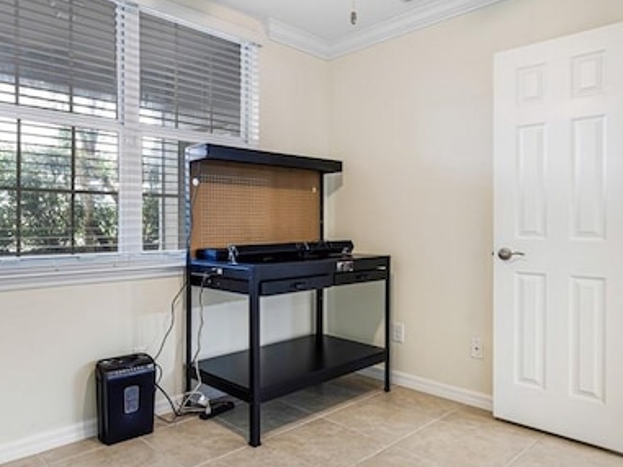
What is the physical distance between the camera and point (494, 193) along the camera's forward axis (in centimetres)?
285

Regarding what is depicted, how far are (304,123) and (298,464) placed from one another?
7.87 feet

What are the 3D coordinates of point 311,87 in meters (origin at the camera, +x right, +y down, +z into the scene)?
(-0.02, -1.10, 3.68)

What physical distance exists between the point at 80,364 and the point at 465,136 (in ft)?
8.49

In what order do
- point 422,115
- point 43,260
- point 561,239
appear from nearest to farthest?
point 43,260
point 561,239
point 422,115

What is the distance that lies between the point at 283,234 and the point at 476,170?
1261mm

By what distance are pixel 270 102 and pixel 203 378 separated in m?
1.92

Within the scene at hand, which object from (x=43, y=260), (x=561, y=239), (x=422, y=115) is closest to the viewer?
(x=43, y=260)

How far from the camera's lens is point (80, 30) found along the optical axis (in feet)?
7.77

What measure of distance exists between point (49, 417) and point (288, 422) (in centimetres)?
127

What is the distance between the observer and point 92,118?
7.81 feet

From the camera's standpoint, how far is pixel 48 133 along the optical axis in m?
2.22

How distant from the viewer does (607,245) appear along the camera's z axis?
2510 millimetres

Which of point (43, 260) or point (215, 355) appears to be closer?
point (43, 260)

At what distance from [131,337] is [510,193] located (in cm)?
223

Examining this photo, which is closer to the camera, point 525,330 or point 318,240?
point 525,330

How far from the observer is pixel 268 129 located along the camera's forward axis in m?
3.35

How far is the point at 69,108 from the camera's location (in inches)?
90.8

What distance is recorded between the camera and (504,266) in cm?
281

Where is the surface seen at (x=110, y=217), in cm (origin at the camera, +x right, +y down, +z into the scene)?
(-110, -9, 247)

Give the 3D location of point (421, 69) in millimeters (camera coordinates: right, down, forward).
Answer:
(689, -1065, 3306)

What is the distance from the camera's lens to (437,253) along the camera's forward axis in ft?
10.5

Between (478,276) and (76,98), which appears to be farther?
(478,276)
